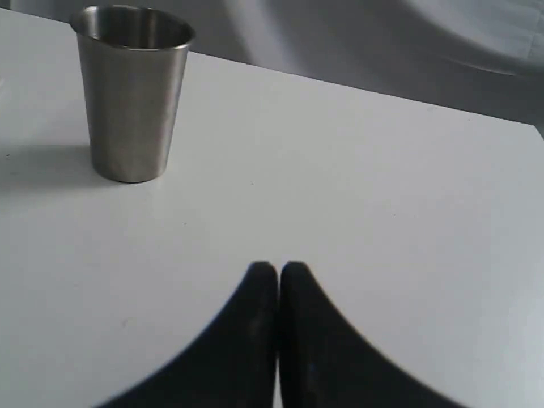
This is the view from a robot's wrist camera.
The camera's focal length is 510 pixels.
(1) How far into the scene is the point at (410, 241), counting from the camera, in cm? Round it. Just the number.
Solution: 45
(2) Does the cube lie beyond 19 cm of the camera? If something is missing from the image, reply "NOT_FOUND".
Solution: NOT_FOUND
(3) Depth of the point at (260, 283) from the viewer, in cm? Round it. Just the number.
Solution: 11
